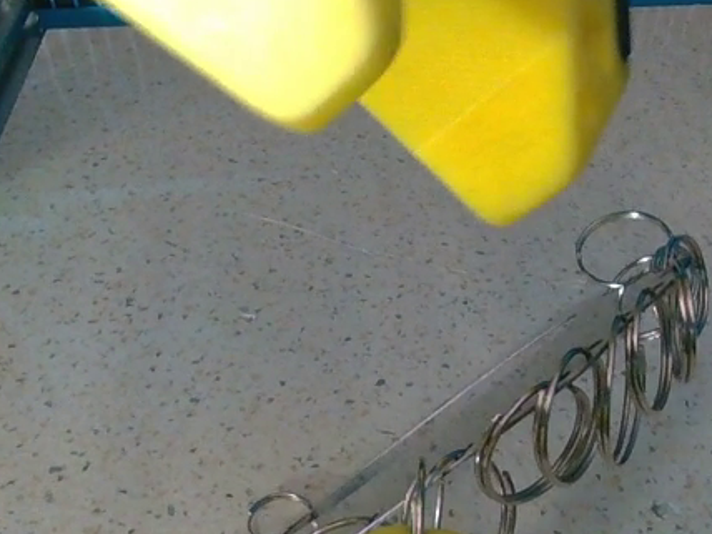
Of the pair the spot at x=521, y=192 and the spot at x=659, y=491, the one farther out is the spot at x=659, y=491.
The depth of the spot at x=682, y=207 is 14.0 inches.
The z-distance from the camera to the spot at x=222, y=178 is 14.8 inches.
